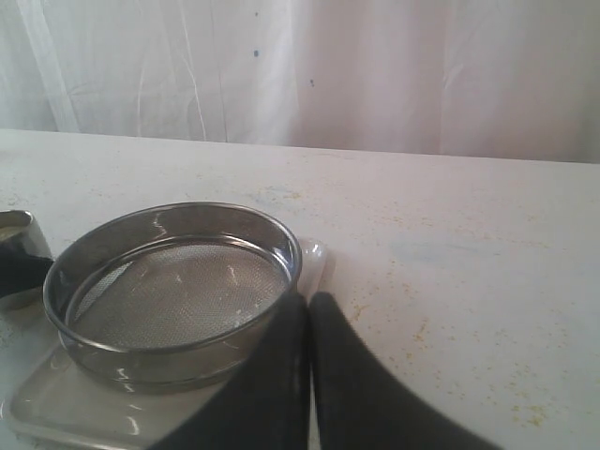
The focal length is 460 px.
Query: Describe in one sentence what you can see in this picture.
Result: A round metal sieve rests on a pale tray on a white surface with scattered yellowish specks, with a white sheet-like backdrop behind, part of a metallic object at the left edge and dark gripper fingers in the foreground.
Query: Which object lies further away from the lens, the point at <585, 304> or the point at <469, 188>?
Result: The point at <469, 188>.
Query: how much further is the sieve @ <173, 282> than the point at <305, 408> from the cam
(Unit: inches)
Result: About 13.9 in.
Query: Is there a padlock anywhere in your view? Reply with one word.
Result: No
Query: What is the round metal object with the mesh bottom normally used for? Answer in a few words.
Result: Sifting or straining
